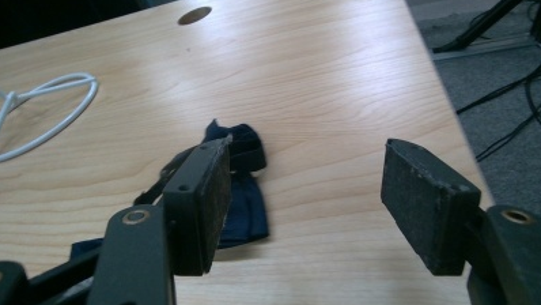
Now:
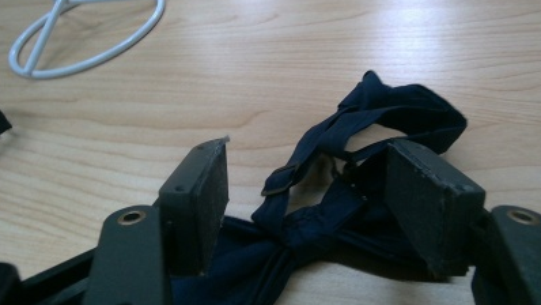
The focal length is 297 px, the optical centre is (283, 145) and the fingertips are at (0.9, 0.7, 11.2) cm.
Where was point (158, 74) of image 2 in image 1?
[85, 144]
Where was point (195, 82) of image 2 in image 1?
[110, 146]
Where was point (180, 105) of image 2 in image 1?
[96, 166]
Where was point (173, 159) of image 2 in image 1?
[85, 207]
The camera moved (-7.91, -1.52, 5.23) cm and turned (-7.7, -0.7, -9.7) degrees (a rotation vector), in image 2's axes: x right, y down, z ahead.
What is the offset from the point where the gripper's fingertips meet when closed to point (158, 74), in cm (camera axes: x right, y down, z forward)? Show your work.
Same point in image 1: (85, 144)
Lens distortion: small
Without the rotation = (85, 144) rotated by (7.7, 0.7, 9.7) degrees = (93, 71)
Disparity in x = 93 - 158 = -65 px
Pixels from centre = 93 - 283 = -190 px
Depth = (focal length × move right - pixels from centre × move ahead) / disparity = (297 × (-7.91) - (-190) × 5.23) / (-65) = (-2349.27 - (-993.7)) / (-65) = -1355.57 / (-65) = 20.9 cm
Right of the camera = (x - centre x) × depth / focal length = (158 - 283) × 20.9 / 297 = -8.8 cm
Down from the camera = (y - centre y) × depth / focal length = (74 - 145) × 20.9 / 297 = -5.0 cm
From the fingertips = (right, down, depth) - fingertips = (-8.8, -5.0, 20.9) - (0.9, 0.7, 11.2) = (-9.7, -5.7, 9.7) cm
Would closing now pinch that exact spot? no
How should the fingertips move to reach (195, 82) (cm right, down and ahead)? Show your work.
Same point in image 1: (110, 146)
Lens distortion: small
Without the rotation = (110, 146) rotated by (7.7, 0.7, 9.7) degrees = (118, 77)
Disparity in x = 118 - 195 = -77 px
Pixels from centre = 118 - 283 = -165 px
Depth = (focal length × move right - pixels from centre × move ahead) / disparity = (297 × (-7.91) - (-165) × 5.23) / (-77) = (-2349.27 - (-862.95)) / (-77) = -1486.32 / (-77) = 19.3 cm
Right of the camera = (x - centre x) × depth / focal length = (195 - 283) × 19.3 / 297 = -5.7 cm
Down from the camera = (y - centre y) × depth / focal length = (82 - 145) × 19.3 / 297 = -4.1 cm
From the fingertips = (right, down, depth) - fingertips = (-5.7, -4.1, 19.3) - (0.9, 0.7, 11.2) = (-6.6, -4.8, 8.1) cm
Would closing now pinch that exact spot? no
